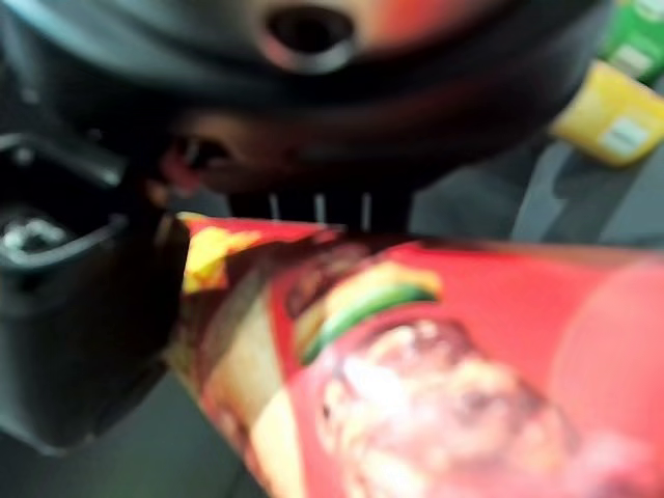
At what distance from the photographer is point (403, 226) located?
9.4 cm

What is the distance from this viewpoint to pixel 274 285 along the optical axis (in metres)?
0.07

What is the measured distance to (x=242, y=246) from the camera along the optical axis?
0.09 metres

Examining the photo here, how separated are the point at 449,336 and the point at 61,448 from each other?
4.15 inches

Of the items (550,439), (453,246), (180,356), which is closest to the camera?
(550,439)

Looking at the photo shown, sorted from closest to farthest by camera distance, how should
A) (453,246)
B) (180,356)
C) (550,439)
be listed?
(550,439) < (453,246) < (180,356)

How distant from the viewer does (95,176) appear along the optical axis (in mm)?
66

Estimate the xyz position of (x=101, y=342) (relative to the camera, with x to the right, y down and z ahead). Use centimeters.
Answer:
(-5.3, 2.0, 7.3)

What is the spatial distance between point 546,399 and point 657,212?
283 millimetres

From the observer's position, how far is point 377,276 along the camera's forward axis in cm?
6.1

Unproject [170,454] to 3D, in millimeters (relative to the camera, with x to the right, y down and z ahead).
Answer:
(-190, 234, 375)

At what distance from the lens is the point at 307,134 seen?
0.186ft

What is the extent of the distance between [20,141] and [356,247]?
7.1 centimetres

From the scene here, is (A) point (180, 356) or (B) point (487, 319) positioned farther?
(A) point (180, 356)

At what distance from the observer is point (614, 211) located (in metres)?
0.26

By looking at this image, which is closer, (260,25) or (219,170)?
(260,25)

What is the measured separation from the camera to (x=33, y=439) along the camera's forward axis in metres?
0.08

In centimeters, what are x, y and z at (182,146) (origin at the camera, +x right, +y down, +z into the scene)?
(-3.2, -2.4, 6.7)

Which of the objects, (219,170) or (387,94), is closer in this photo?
(387,94)

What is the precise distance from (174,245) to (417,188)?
0.06 m

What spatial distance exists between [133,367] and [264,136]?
72 mm

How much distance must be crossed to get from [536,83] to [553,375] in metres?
0.04

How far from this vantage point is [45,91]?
5.9 cm
